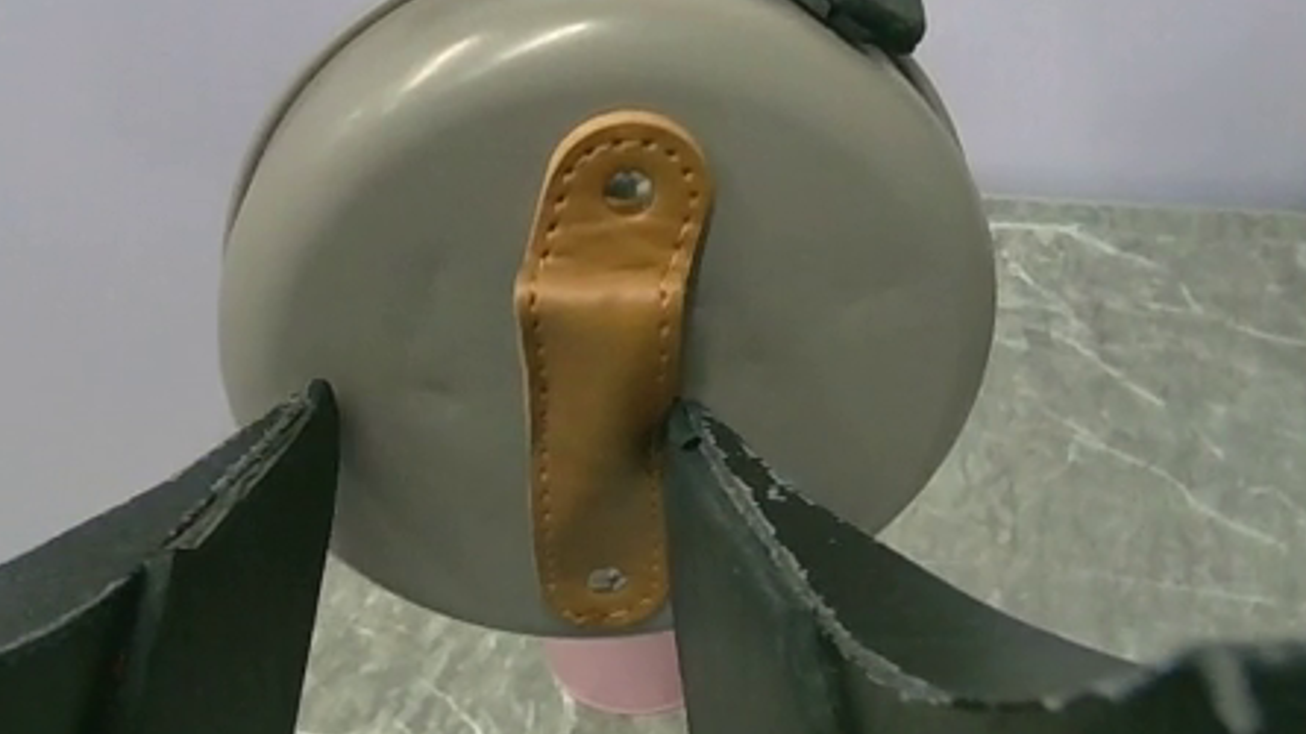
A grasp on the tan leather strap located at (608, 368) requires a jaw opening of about 19mm.
